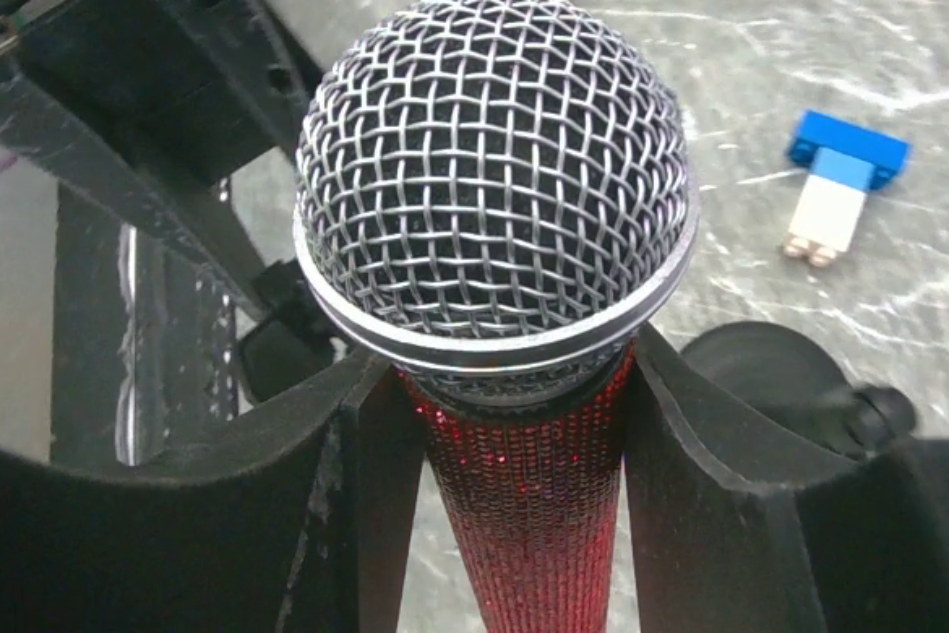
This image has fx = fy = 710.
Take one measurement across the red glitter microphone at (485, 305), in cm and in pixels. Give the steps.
Real size ≈ 4.1 cm
Edges: (301, 263), (630, 339)
Apparent size = sqrt((630 - 301)^2 + (339 - 263)^2) = 338 px
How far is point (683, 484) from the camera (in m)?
0.074
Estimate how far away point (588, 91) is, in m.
0.084
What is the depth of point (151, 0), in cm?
19.9
